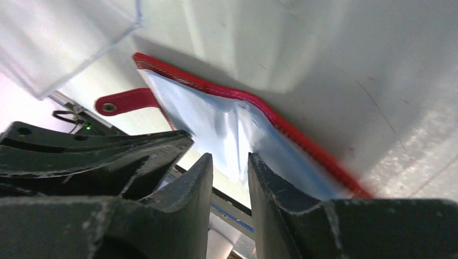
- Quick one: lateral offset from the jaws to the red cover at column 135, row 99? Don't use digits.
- left three inches
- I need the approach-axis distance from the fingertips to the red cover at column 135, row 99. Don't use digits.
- two inches
